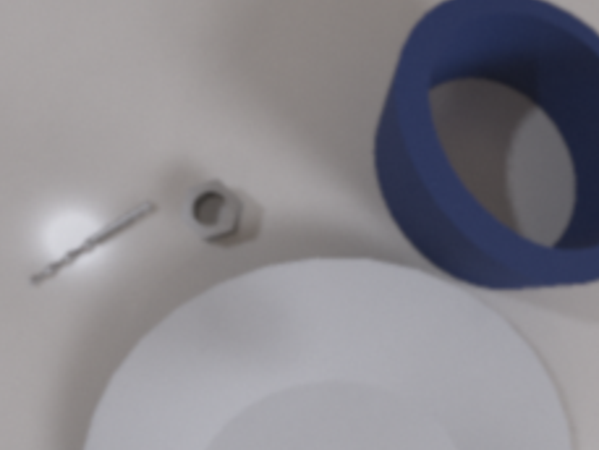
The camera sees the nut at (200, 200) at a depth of 0.160m.
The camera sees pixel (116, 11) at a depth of 0.184m.
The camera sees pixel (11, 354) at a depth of 0.157m.
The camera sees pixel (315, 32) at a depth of 0.177m.
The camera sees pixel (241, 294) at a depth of 0.145m.
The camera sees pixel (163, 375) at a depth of 0.142m.
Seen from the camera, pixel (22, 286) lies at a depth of 0.162m.
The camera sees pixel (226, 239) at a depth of 0.162m.
